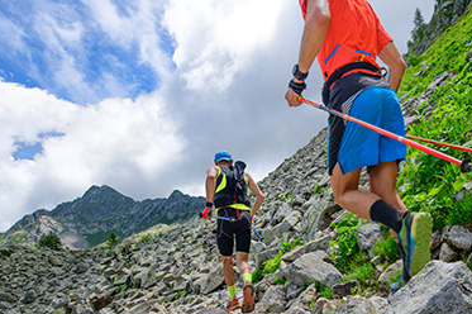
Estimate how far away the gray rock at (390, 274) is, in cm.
344.5
